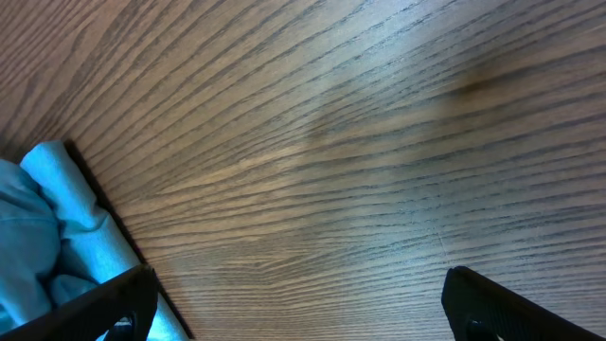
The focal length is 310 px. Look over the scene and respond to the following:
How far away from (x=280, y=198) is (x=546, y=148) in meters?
0.137

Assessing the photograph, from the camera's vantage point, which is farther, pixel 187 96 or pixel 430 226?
pixel 187 96

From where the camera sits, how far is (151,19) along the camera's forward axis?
181 millimetres

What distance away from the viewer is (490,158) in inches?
5.57

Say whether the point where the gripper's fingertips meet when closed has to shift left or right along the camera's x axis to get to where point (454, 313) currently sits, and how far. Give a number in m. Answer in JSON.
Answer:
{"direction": "right", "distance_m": 0.045}

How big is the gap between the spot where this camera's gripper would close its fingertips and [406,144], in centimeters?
9.2

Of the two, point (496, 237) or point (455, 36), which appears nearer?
point (455, 36)

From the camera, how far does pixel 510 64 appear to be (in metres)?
0.126

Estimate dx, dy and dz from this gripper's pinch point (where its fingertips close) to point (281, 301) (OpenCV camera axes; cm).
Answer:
(-1.3, 6.3, 13.1)

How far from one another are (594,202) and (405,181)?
7.8cm

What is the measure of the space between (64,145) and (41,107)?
34mm

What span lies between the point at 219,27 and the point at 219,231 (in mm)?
136

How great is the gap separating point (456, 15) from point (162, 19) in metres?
0.157

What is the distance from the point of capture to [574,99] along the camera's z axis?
0.123 m

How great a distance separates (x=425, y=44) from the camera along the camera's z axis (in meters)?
0.135

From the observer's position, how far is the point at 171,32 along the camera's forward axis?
179 millimetres

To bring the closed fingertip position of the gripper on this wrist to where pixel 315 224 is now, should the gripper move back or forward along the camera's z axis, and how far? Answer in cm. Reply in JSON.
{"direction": "forward", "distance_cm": 9.6}

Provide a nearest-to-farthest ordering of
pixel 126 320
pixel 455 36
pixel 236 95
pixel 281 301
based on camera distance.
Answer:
pixel 126 320 → pixel 455 36 → pixel 236 95 → pixel 281 301

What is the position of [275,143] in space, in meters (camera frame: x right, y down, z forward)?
(-0.015, -0.015, 0.180)

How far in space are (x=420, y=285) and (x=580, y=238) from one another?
79 mm

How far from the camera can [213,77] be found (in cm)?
18.0

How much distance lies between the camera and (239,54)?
0.169 m

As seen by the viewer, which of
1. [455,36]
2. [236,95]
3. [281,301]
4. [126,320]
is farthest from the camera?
[281,301]

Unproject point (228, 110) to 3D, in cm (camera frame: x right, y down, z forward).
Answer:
(-4.3, -3.5, 18.4)

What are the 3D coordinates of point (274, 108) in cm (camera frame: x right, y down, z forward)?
(-1.5, -3.4, 17.3)

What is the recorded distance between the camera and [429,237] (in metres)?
0.166

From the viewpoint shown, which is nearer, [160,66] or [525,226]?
[525,226]
